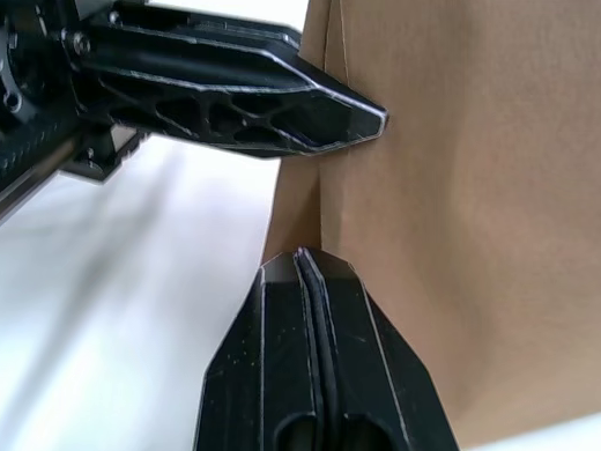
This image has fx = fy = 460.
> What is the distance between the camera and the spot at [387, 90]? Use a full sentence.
The distance from the camera to the spot at [387, 90] is 9.7 cm.
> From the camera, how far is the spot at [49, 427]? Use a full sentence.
Seen from the camera, the spot at [49, 427] lies at a depth of 17.0 cm.
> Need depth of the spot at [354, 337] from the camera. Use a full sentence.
From where the picture was taken, the spot at [354, 337] is about 6.5 cm away.
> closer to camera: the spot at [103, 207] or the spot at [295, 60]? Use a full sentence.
Comparing the spot at [103, 207] and the spot at [295, 60], the smaller distance from the camera belongs to the spot at [295, 60].
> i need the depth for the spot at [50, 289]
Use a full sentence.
From where the picture was taken, the spot at [50, 289] is about 21.0 cm away.
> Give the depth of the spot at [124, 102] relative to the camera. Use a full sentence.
Along the camera's viewing axis, the spot at [124, 102] is 11.0 cm out.
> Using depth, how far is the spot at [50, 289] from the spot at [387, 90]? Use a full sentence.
The actual distance between the spot at [50, 289] and the spot at [387, 90] is close to 18.8 cm.
